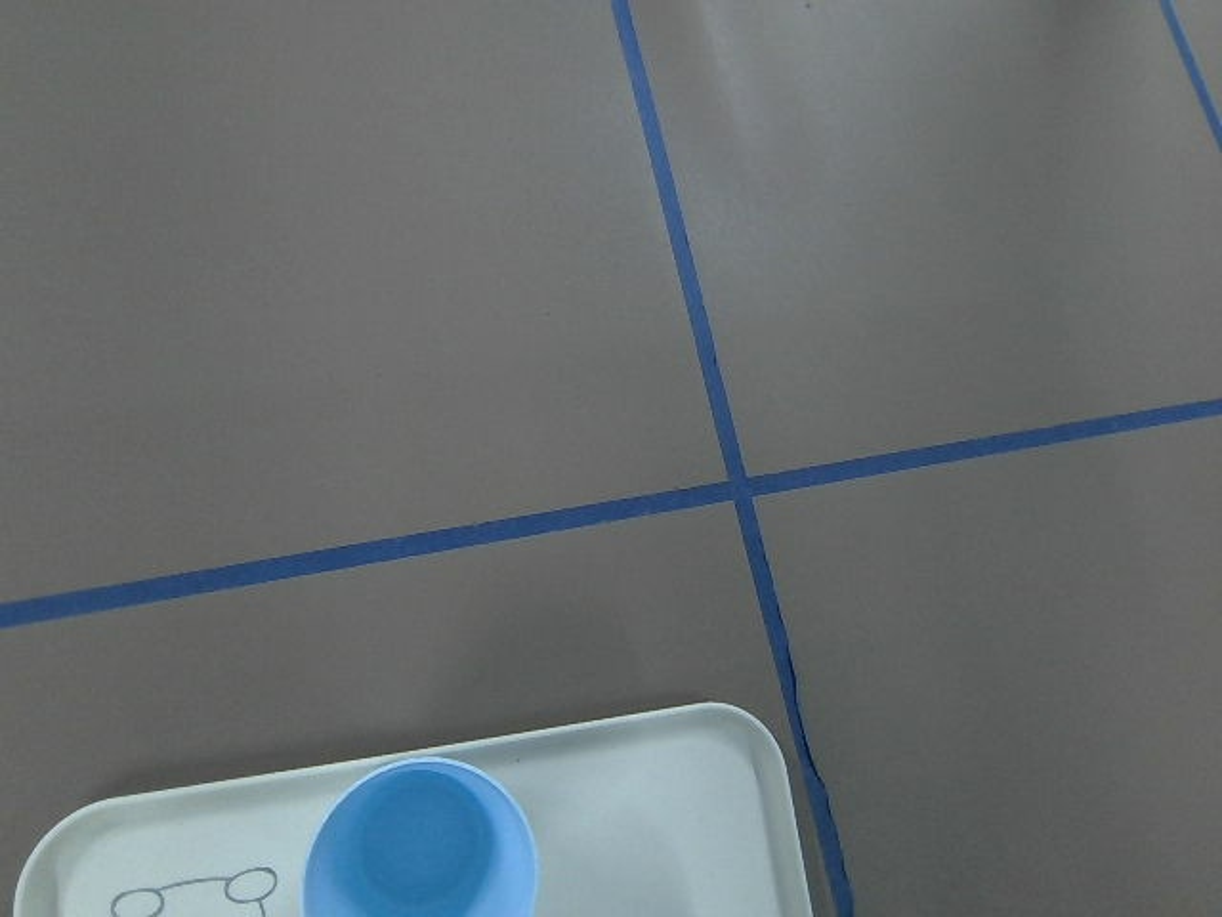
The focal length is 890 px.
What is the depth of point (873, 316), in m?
0.487
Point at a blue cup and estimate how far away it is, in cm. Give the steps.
Position in the image: (422, 841)
Opposite edges: (316, 837), (533, 837)
Apparent size = 533 − 316 = 217 px
Physical size ≈ 8.1 cm
Distance from the camera = focal length × physical size / apparent size = 890 × 8.1 / 217 = 33.2 cm
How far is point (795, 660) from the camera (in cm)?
42.6
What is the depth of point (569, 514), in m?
0.421
